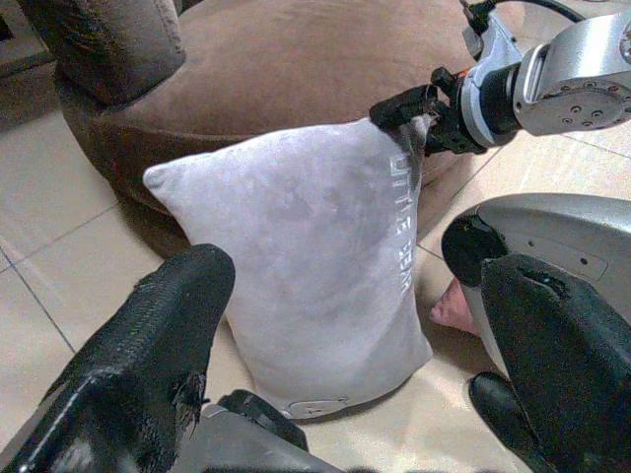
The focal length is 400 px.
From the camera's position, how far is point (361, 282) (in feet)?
1.353

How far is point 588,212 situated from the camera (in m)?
0.340

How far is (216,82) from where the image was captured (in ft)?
1.558

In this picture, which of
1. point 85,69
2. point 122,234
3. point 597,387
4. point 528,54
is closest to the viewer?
point 597,387

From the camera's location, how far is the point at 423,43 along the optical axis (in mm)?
488

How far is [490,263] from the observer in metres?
0.101

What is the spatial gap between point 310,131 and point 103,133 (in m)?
0.320

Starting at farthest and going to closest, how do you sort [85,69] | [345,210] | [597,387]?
1. [85,69]
2. [345,210]
3. [597,387]

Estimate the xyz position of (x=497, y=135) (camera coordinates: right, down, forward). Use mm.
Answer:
(143, -80, 323)

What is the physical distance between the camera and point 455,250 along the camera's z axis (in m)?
0.483

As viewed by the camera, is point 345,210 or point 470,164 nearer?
point 345,210

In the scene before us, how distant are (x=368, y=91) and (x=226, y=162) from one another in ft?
0.612

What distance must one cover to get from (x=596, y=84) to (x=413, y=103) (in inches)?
5.49

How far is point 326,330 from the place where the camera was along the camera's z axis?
427 mm

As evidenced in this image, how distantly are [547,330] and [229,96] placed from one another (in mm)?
450

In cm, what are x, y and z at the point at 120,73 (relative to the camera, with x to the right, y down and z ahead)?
(-22.9, -18.7, 46.2)

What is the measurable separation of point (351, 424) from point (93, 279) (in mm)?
562

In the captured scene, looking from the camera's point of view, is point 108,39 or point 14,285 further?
point 14,285

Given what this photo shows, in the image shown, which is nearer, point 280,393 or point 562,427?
point 562,427

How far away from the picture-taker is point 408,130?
38.7 cm

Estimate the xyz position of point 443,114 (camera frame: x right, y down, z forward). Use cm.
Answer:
(10.7, -10.5, 35.0)

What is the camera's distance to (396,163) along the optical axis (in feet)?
1.257

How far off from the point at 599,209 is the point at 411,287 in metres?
0.195
